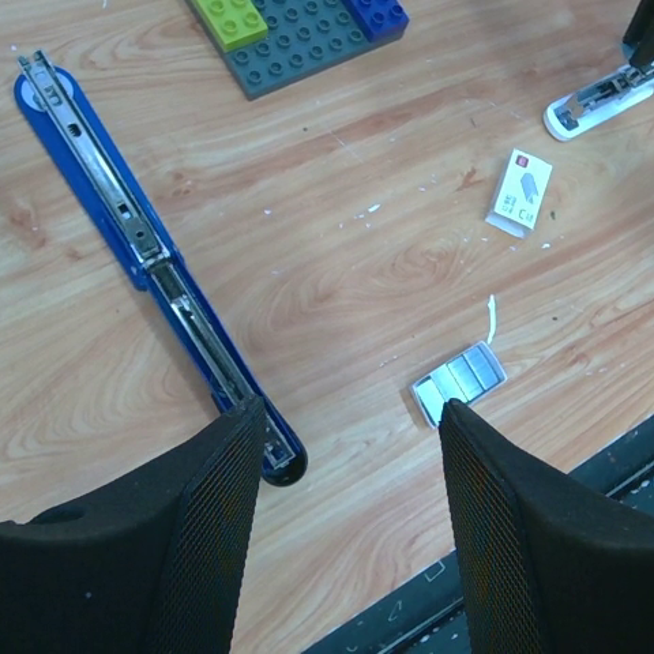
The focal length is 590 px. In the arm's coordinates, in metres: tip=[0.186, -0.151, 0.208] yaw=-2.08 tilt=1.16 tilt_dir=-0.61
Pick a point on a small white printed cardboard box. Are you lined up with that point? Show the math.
Small white printed cardboard box: at (525, 177)
Where the gripper would land if lowered straight down: (283, 454)
Offset right in the image ≈ 0.157 m
Offset up in the image ≈ 0.191 m
Image right, in the arm's axes = (cos(yaw), sin(yaw)) = (cos(-2.08), sin(-2.08)) = (-0.487, -0.873)
Image up, in the arm's axes = (-sin(yaw), cos(yaw)) = (0.873, -0.487)
Move = offset right × image right + offset up × image up = 0.157 × (-0.487, -0.873) + 0.191 × (0.873, -0.487) = (0.090, -0.230) m
Target = tip + move = (0.186, -0.151) + (0.090, -0.230) = (0.276, -0.381) m
Length of the move = √(0.090² + (-0.230)²) = 0.247 m
Lined up (within 0.02 m)? 0.247 ≥ 0.02, so no
